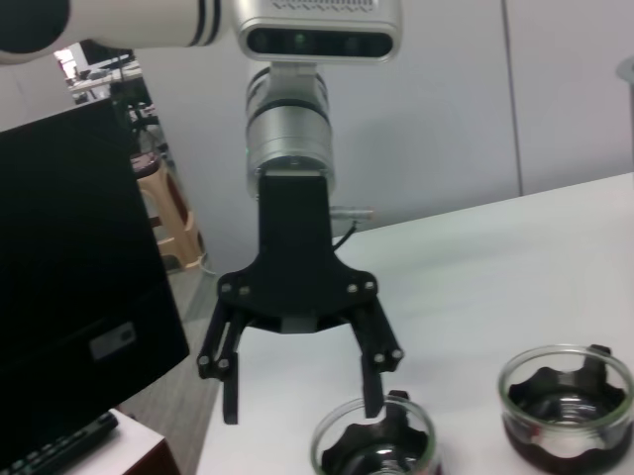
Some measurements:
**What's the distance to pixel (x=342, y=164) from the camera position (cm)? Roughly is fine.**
About 69 centimeters

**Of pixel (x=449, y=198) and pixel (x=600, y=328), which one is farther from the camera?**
Pixel (x=449, y=198)

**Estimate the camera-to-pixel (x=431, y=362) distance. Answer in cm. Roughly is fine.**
About 47 centimeters

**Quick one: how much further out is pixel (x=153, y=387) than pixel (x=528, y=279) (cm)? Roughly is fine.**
About 124 centimeters

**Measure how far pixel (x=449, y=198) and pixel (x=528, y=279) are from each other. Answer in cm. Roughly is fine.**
About 19 centimeters

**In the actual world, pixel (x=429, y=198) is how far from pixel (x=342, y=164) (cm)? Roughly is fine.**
About 11 centimeters

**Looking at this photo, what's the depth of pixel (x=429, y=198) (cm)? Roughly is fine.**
About 71 centimeters

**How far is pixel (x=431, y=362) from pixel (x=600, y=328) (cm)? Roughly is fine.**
About 13 centimeters

